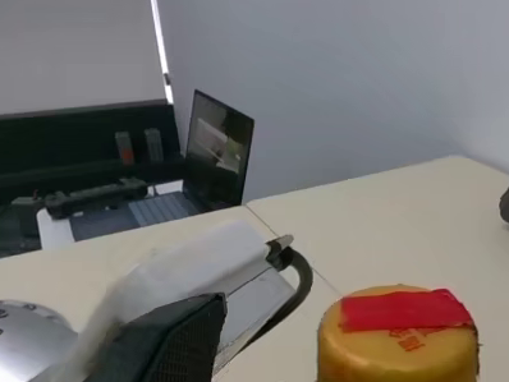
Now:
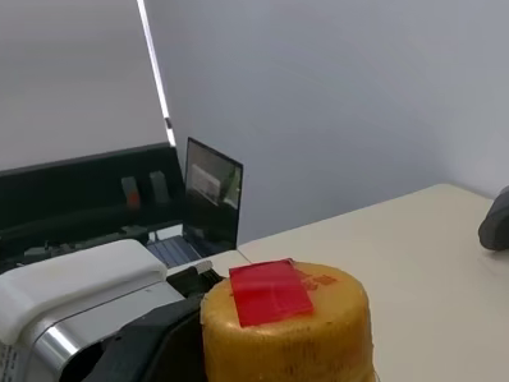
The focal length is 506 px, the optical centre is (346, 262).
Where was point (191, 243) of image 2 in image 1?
[191, 199]
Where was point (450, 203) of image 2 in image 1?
[466, 175]
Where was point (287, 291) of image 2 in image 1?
moved
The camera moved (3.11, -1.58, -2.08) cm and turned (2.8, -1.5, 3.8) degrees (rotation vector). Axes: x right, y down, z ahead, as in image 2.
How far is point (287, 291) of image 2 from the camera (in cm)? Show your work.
In image 1: it moved, so can't triangulate
Depth by eye: about 8.7 cm
